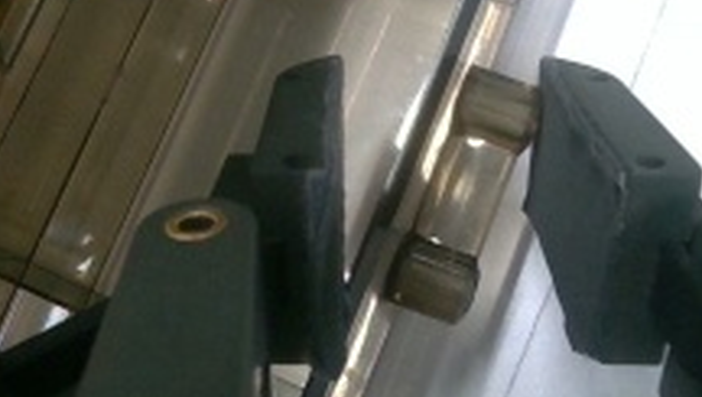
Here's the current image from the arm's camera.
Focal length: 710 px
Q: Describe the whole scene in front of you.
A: Two dark gripper fingers reach in from the left and right, with a shiny metallic handle between them. The handle is mounted on a long edge that runs diagonally through the view. Brownish panels with dark lines are at the upper left, and a pale, bright surface is at the right.
Q: which is nearer, the spot at pixel (557,76) or the spot at pixel (229,63)
A: The spot at pixel (557,76).
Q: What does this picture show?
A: It shows the dark fingers of a gripper open on either side of a shiny, brass-toned handle.
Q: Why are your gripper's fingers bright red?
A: They aren't red; the gripper's fingers are a dark grey-green.
